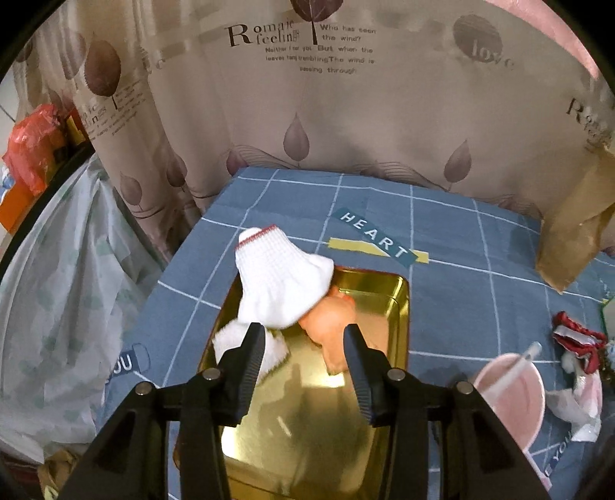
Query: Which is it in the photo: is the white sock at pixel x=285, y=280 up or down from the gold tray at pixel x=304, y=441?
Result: Up.
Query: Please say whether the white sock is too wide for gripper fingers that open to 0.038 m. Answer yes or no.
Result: Yes.
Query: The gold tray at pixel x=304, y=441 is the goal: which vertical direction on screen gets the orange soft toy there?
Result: Down.
